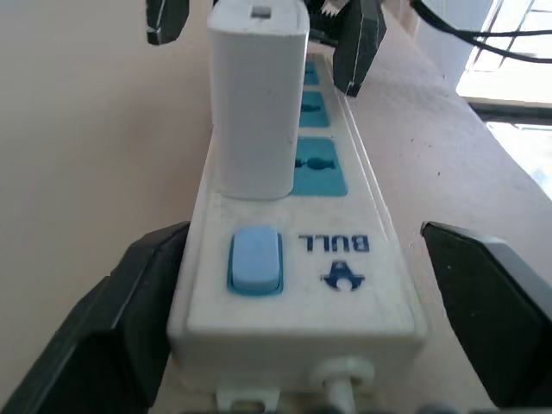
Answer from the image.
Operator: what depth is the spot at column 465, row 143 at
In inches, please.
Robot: Maybe 7.6in.
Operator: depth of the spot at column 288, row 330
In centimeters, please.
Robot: 6.8cm, roughly.
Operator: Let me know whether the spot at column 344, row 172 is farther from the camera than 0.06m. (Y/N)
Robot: Y.
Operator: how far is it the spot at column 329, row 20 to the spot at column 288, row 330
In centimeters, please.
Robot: About 15.1cm.
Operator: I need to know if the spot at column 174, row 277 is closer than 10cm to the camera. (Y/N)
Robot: Y.
